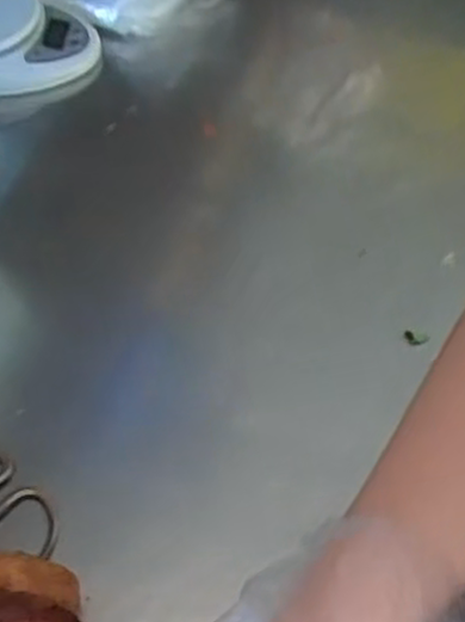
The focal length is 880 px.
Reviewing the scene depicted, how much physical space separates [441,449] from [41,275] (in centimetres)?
37.4

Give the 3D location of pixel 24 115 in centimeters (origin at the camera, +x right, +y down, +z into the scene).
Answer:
(-16.5, -15.3, 73.0)

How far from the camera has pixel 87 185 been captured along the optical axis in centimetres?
65.3

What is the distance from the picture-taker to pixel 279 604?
0.325 meters

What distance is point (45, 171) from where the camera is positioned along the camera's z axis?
0.635 metres

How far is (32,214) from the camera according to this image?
62.9 centimetres

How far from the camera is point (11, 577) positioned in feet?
1.265

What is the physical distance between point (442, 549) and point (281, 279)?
0.321 meters

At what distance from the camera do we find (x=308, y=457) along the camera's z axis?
0.494 meters

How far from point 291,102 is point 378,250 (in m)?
0.856

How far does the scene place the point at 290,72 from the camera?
1400mm

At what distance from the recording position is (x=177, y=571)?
17.78 inches

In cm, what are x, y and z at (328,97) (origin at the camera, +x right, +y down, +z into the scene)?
(15.2, -33.0, 143.0)

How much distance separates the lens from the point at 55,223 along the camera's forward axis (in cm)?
63.1

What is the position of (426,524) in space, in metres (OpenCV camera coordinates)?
(0.071, 0.078, 0.313)
